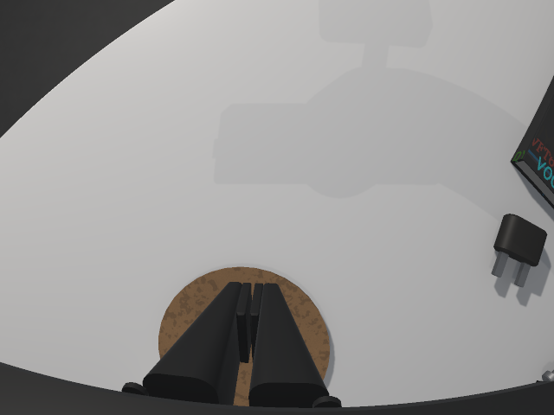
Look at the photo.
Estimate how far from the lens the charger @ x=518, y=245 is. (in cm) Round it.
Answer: 20 centimeters
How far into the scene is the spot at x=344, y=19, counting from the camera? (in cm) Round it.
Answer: 22 centimeters
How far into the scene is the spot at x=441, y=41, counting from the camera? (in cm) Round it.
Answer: 22 centimeters
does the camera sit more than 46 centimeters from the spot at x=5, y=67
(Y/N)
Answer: Y
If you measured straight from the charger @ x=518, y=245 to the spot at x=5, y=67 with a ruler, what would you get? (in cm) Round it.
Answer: 149 centimeters
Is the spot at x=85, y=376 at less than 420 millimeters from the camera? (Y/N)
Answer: Y
